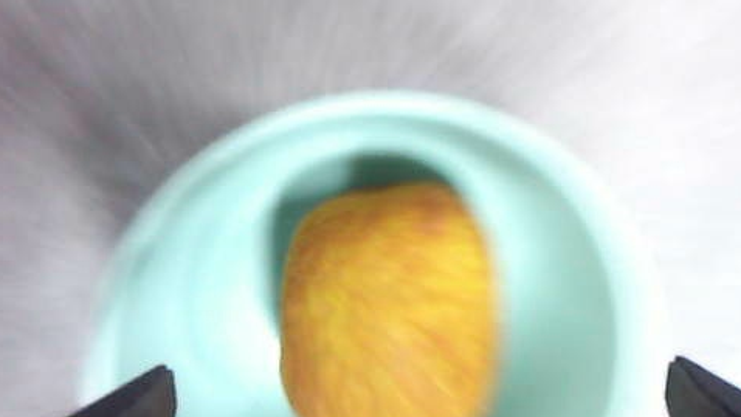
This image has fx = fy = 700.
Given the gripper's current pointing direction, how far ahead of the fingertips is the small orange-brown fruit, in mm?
45 millimeters.

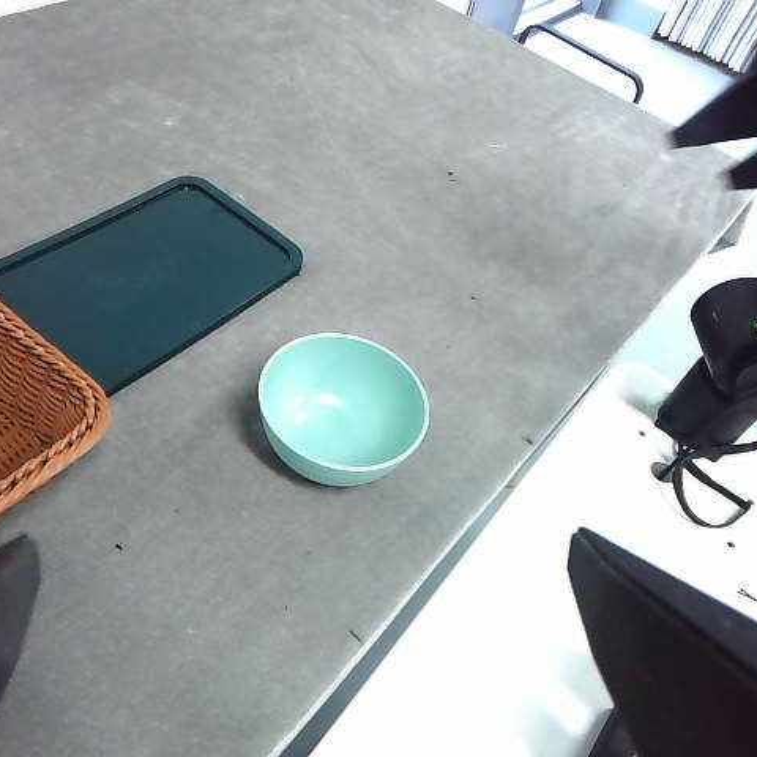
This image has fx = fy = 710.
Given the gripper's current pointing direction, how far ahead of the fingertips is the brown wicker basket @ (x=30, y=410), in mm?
337 millimeters.

